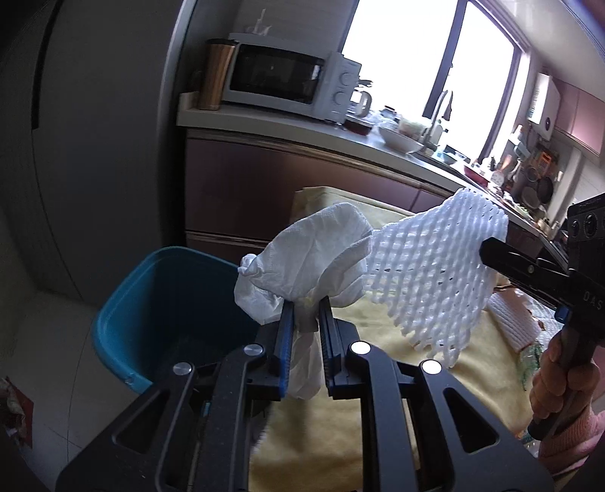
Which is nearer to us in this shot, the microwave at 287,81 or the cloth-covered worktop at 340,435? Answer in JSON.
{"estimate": "cloth-covered worktop"}

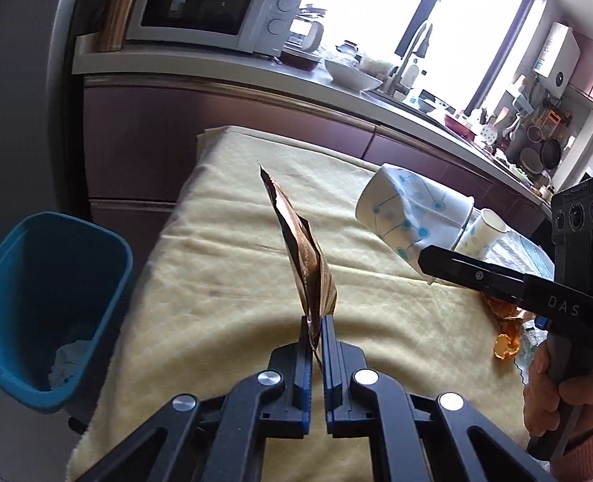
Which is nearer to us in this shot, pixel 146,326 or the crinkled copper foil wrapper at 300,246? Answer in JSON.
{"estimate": "crinkled copper foil wrapper at 300,246"}

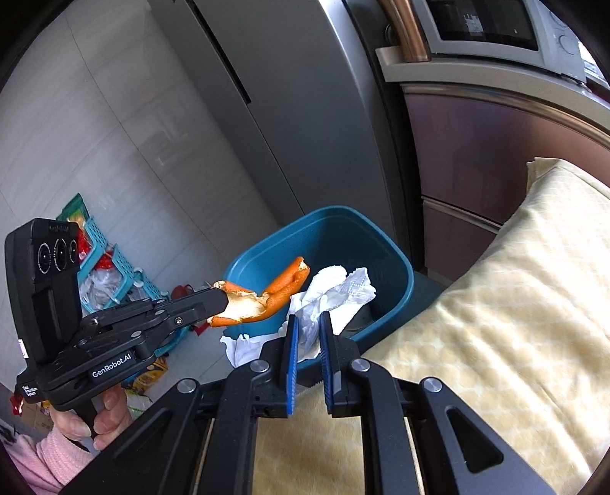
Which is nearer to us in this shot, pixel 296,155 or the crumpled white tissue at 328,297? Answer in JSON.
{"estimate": "crumpled white tissue at 328,297"}

